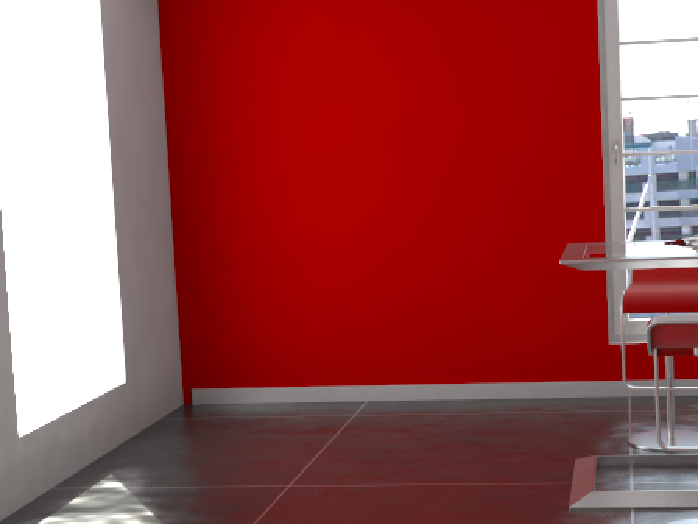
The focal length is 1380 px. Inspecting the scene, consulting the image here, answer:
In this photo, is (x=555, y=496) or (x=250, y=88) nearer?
(x=555, y=496)

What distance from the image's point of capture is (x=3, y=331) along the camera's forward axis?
593 cm

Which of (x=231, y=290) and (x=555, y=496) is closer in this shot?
(x=555, y=496)

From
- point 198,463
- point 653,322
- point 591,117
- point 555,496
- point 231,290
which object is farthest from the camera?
point 231,290

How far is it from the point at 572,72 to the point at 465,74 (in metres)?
0.60

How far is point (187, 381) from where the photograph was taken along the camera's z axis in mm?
8197

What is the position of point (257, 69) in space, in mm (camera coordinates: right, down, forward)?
(-516, -1096, 7924)

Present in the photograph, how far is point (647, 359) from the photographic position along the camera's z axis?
7656 millimetres

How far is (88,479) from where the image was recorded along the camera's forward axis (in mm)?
6480

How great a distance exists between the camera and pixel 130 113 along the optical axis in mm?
7505

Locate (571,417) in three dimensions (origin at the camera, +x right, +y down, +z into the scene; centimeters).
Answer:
(117, 82, 723)

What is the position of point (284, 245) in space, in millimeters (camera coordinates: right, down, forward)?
(-369, -94, 7999)

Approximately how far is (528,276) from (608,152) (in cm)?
83

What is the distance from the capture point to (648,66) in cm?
762

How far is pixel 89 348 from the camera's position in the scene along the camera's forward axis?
7327 mm

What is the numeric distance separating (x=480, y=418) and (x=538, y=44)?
6.84 feet

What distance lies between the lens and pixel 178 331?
26.8 ft

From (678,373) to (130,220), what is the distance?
3125 millimetres

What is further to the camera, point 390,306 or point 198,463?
point 390,306

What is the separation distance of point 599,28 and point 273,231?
2.18 m

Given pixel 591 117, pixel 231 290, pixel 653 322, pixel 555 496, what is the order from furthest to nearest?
pixel 231 290, pixel 591 117, pixel 555 496, pixel 653 322

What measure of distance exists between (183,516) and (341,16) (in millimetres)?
3257

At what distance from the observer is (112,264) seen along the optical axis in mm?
7257
